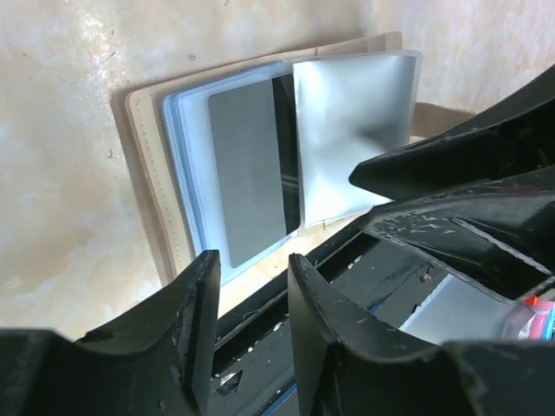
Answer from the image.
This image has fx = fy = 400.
Operator: Give me the range from the camera to the dark grey card seen at 250,167. Give it in cm.
Robot: 18.8 centimeters
Operator: Give me the range from the camera to the spot at pixel 252,183. Give it in cm.
Robot: 19.2 centimeters
Operator: Give me the range from the camera to the spot at pixel 101,223. Give it in cm.
Robot: 15.5 centimeters
Operator: Give me the range from the camera to the spot at pixel 428,65. Give it in cm.
Robot: 29.7 centimeters
